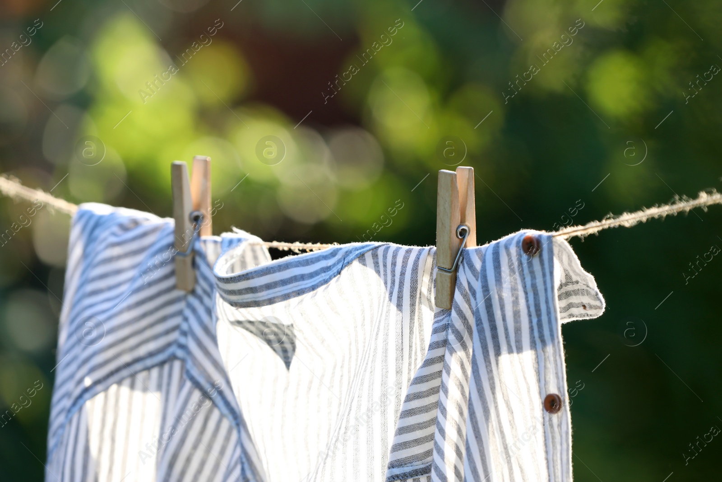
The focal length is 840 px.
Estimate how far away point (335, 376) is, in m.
0.482
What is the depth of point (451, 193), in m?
0.408
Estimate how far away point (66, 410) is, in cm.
53.7
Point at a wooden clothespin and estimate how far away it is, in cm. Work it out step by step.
Location: (453, 228)
Endpoints: (443, 308), (460, 166)
Size in pixels = √((460 - 443)² + (308 - 166)²) = 143 px
True size ≈ 7.0 cm
Distance = focal length × true size / size in pixels = 840 × 7.0 / 143 = 41.1 cm
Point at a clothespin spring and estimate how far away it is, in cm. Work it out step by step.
Location: (463, 237)
Endpoints: (449, 272), (465, 225)
Size in pixels = √((465 - 449)² + (272 - 225)²) = 50 px
True size ≈ 2.5 cm
Distance = focal length × true size / size in pixels = 840 × 2.5 / 50 = 42.0 cm
